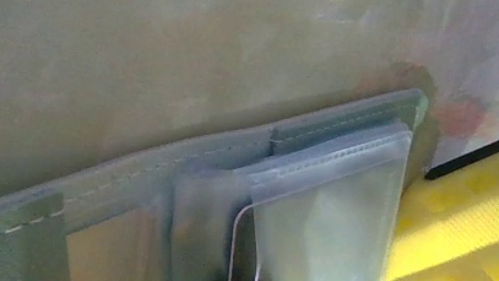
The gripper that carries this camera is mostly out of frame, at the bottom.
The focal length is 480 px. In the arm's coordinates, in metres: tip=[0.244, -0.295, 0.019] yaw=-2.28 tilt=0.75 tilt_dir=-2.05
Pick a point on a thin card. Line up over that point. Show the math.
Thin card: at (237, 264)
Where the gripper would land: (238, 279)
Offset right in the image ≈ -0.002 m
Offset up in the image ≈ 0.005 m
Image right, in the arm's axes = (cos(yaw), sin(yaw)) = (cos(-2.28), sin(-2.28)) = (-0.651, -0.759)
Image up, in the arm's axes = (-sin(yaw), cos(yaw)) = (0.759, -0.651)
Move = offset right · image right + offset up · image up = -0.002 · (-0.651, -0.759) + 0.005 · (0.759, -0.651) = (0.005, -0.002) m
Goal = tip + move = (0.244, -0.295) + (0.005, -0.002) = (0.249, -0.297) m
Distance to move = √(0.005² + (-0.002)²) = 0.005 m
Lined up already (within 0.02 m)? 0.005 < 0.02, so yes
